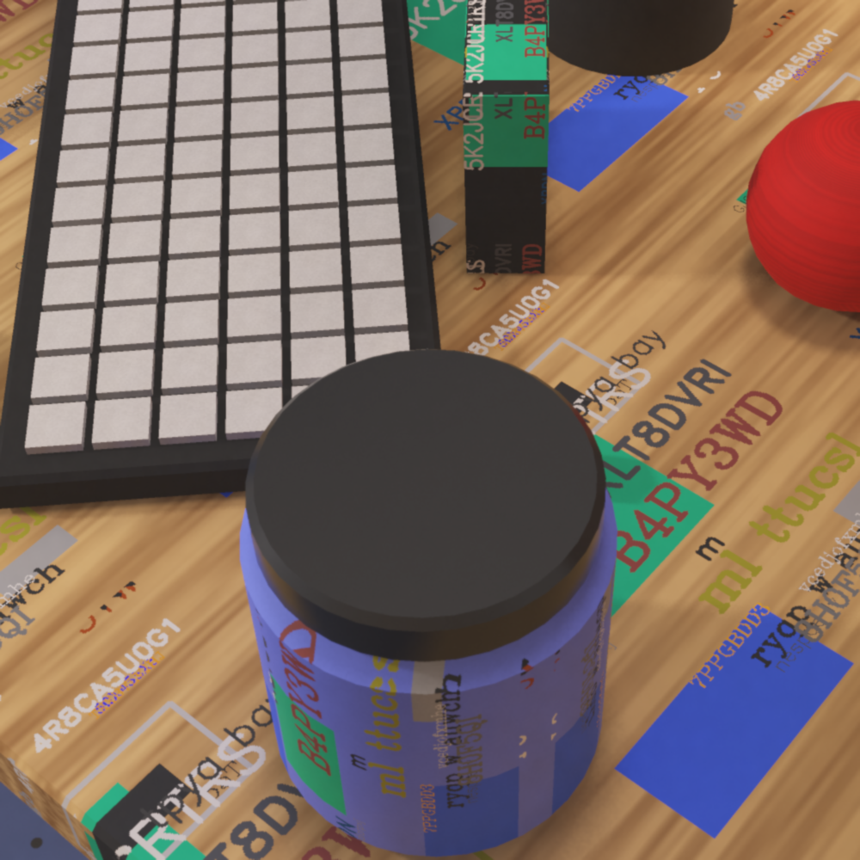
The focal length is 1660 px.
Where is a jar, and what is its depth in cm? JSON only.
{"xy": [431, 597], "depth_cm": 33.1}
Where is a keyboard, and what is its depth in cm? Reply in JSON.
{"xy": [208, 236], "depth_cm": 52.4}
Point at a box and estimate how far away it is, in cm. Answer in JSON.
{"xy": [506, 135], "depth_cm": 48.9}
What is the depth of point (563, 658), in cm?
35.1
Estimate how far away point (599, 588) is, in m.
0.354
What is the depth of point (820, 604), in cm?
44.7
